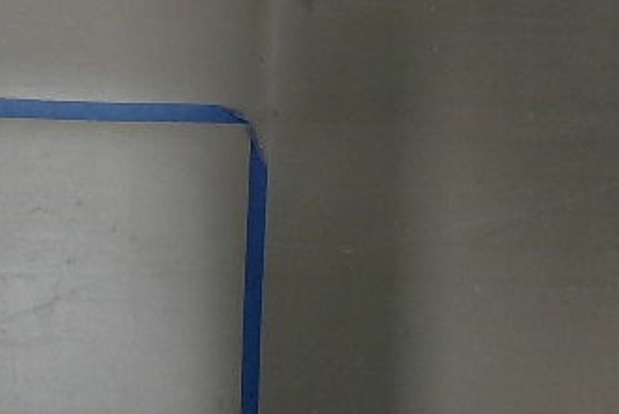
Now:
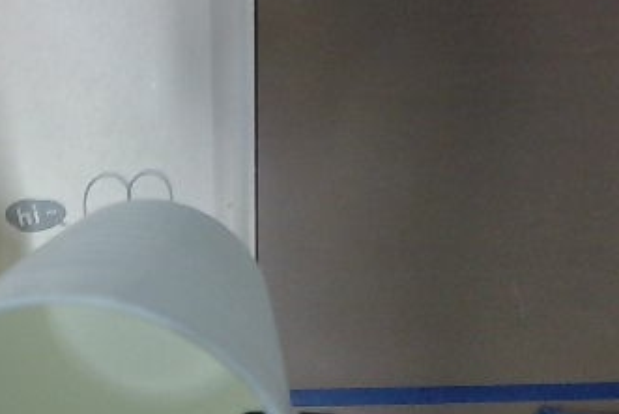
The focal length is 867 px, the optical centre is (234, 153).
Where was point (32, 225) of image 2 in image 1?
out of view
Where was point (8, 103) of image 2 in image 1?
out of view
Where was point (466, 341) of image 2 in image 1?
out of view
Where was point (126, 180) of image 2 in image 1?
out of view
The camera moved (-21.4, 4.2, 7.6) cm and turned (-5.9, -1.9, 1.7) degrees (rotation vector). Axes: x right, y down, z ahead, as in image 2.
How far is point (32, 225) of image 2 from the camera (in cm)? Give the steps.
Match in image 1: out of view, so can't triangulate
Depth by eye: about 40.9 cm
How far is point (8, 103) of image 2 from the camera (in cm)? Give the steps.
Match in image 1: out of view, so can't triangulate
Depth by eye: about 39.4 cm
